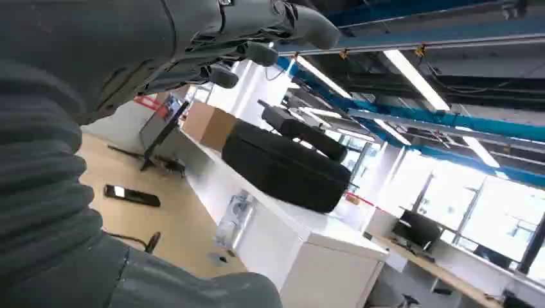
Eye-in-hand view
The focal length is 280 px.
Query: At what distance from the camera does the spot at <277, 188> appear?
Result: about 496 millimetres
